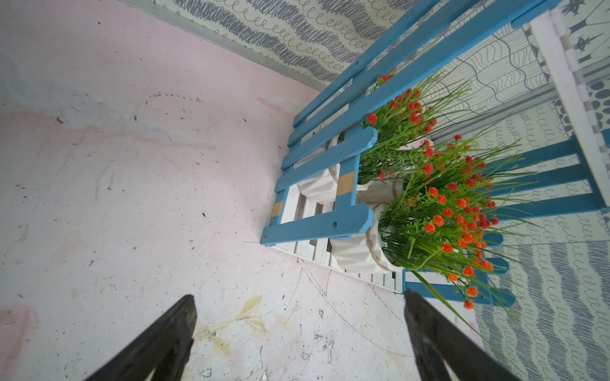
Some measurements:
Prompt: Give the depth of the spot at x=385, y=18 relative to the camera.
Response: 0.34 m

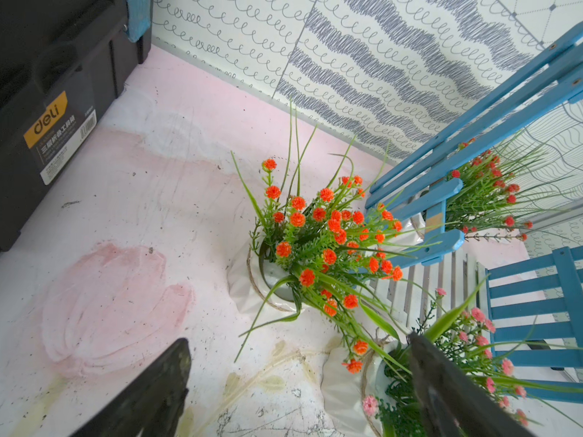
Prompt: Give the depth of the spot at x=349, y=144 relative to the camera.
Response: 0.50 m

